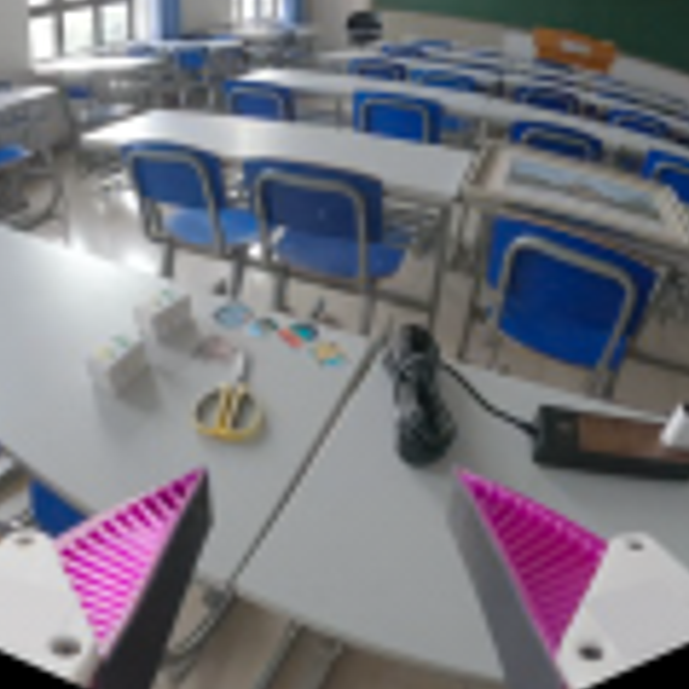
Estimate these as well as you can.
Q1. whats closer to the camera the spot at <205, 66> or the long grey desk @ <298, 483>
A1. long grey desk @ <298, 483>

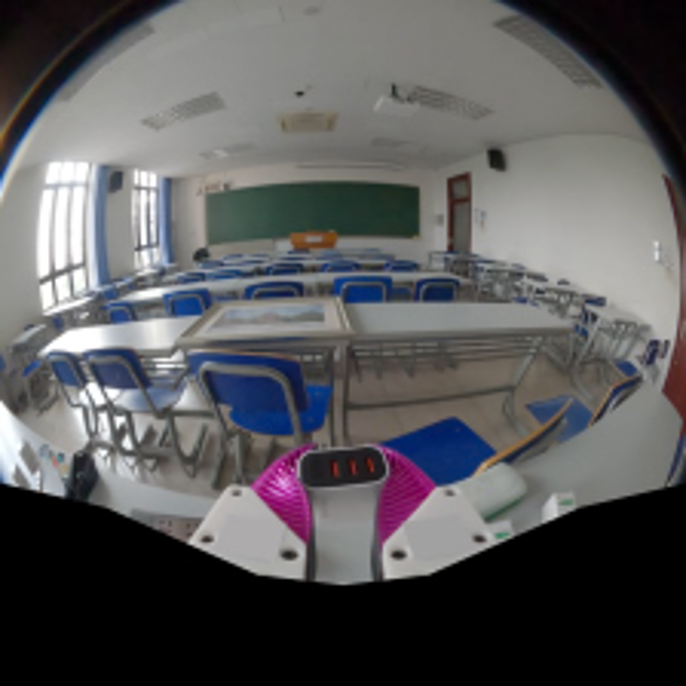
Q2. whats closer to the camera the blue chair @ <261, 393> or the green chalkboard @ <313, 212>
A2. blue chair

